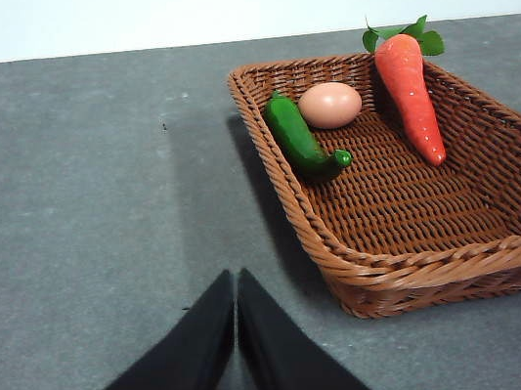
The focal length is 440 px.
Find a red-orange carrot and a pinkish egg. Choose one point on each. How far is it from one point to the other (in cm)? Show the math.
Red-orange carrot: at (399, 56), depth ≈ 40.6 cm
Pinkish egg: at (329, 105), depth ≈ 40.5 cm
Gap across the image ≈ 7.7 cm
Depth gap = 40.6 - 40.5 = 0.1 cm
Straight-line distance = √(gap across the image² + depth gap²) = √(7.7² + 0.1²) = 7.7 cm
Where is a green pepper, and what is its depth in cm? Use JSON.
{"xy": [321, 166], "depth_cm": 33.1}
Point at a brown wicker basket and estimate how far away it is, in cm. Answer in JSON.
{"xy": [403, 235], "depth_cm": 30.2}
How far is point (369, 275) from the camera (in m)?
0.202
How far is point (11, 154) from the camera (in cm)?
43.7
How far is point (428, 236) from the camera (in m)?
0.301
